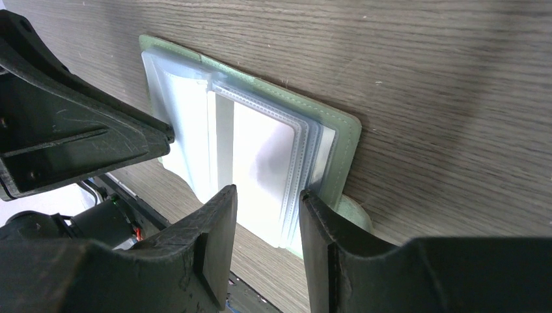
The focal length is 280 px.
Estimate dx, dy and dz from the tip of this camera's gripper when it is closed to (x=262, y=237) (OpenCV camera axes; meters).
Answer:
(-0.003, 0.032, 0.032)

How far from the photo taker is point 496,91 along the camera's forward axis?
8.4cm

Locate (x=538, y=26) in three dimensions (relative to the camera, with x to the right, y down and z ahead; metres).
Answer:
(0.070, -0.035, 0.073)

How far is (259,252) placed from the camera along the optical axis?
0.219 metres

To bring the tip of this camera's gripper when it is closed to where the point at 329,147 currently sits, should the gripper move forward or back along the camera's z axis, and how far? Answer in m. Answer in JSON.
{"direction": "back", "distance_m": 0.023}

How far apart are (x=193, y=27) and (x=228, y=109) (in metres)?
0.054

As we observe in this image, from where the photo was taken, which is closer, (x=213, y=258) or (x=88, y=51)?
(x=213, y=258)

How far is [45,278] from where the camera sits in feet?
0.103

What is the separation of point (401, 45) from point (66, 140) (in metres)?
0.172

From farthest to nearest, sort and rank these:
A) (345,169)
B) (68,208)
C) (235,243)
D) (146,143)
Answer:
(68,208), (235,243), (146,143), (345,169)

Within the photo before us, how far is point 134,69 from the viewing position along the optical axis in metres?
0.223

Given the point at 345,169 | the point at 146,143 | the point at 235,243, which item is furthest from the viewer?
the point at 235,243

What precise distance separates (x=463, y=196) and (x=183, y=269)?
0.100 m

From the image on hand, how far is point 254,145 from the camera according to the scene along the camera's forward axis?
149 millimetres

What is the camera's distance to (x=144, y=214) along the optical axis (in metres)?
0.350

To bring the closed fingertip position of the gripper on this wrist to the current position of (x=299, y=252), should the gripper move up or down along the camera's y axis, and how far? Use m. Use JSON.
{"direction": "down", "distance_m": 0.039}

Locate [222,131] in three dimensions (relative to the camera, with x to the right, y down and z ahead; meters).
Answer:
(-0.028, -0.016, 0.158)

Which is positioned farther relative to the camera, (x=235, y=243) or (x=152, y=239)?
(x=235, y=243)

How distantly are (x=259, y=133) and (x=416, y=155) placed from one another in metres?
0.072

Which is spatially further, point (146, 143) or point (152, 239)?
point (146, 143)

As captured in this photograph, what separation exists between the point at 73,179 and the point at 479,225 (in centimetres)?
19.8

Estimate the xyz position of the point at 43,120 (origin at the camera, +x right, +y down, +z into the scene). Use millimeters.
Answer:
(-125, -22, 152)

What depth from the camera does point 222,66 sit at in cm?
15.4

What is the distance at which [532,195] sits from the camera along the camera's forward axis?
89 millimetres

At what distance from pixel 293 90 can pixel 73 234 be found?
0.348m

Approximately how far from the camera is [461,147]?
97 mm

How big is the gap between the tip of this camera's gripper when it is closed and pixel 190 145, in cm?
6.7
